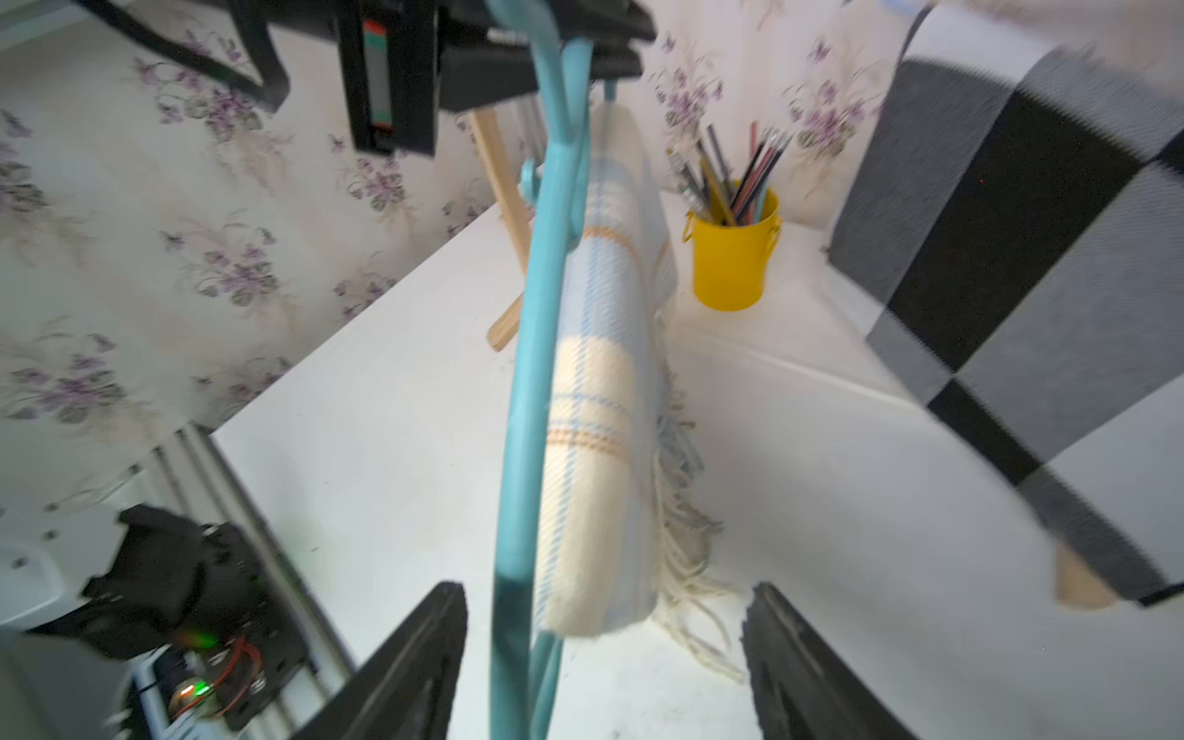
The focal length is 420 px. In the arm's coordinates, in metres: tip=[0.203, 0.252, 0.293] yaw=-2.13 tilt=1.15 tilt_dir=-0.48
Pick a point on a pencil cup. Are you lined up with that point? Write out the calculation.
Pencil cup: pixel (733, 257)
Going straight down, the gripper lands at: (666, 692)
Offset right in the image ~ 0.114 m
Offset up in the image ~ 0.366 m
Image right, in the arm's axes = (cos(yaw), sin(yaw)) = (cos(-2.13), sin(-2.13)) = (-0.531, -0.848)
Image up, in the arm's axes = (-sin(yaw), cos(yaw)) = (0.848, -0.531)
Move = offset right * image right + offset up * image up = 0.114 * (-0.531, -0.848) + 0.366 * (0.848, -0.531) = (0.250, -0.291) m
Goal = tip + move = (0.203, 0.252) + (0.250, -0.291) = (0.453, -0.039) m
Length of the move = sqrt(0.250**2 + (-0.291)**2) = 0.384 m
Lined up (within 0.02 m)? 0.384 >= 0.02, so no
